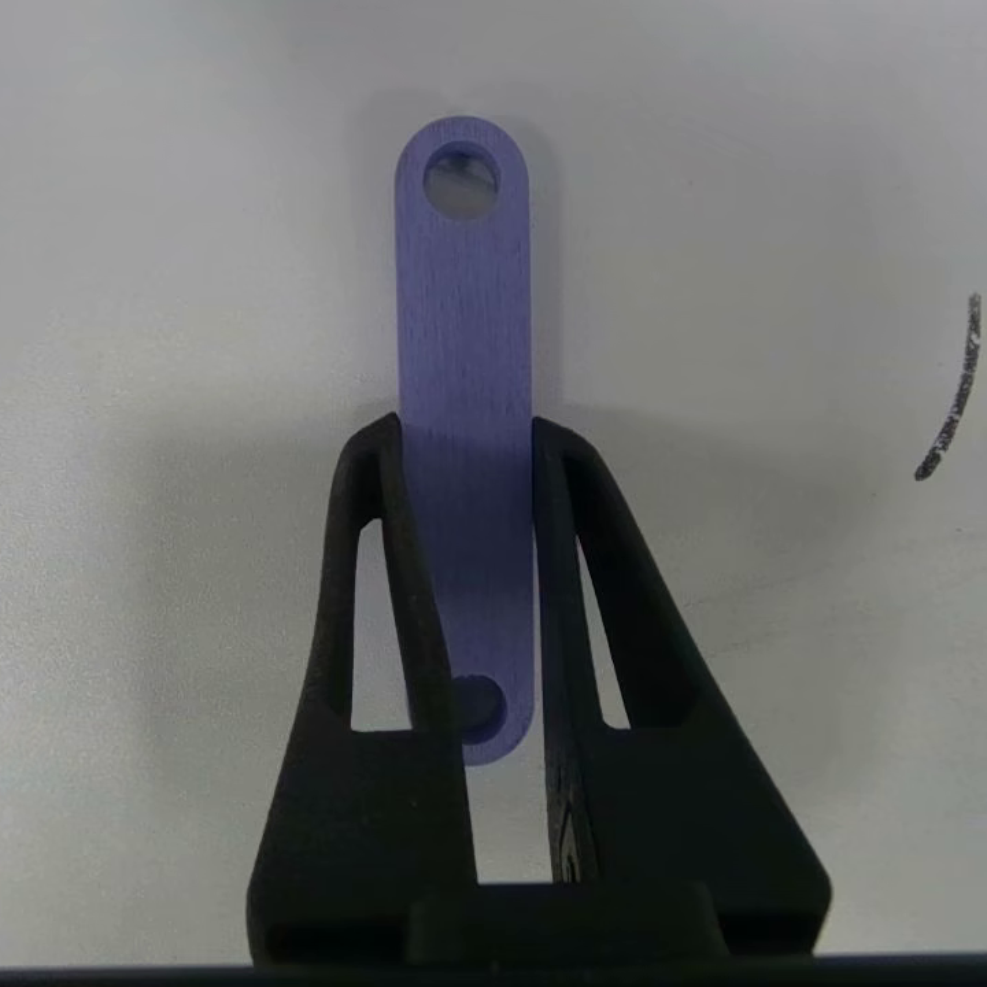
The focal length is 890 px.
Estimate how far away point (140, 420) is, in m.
0.128
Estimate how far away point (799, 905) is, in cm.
6.4
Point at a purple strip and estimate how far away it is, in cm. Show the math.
Position in the image: (457, 255)
Edges: (403, 442), (530, 439)
Size in pixels = √((530 − 403)² + (442 − 439)²) = 127 px
Real size ≈ 1.6 cm
Depth = focal length × real size / size in pixels = 890 × 1.6 / 127 = 11.2 cm
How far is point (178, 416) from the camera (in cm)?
12.7
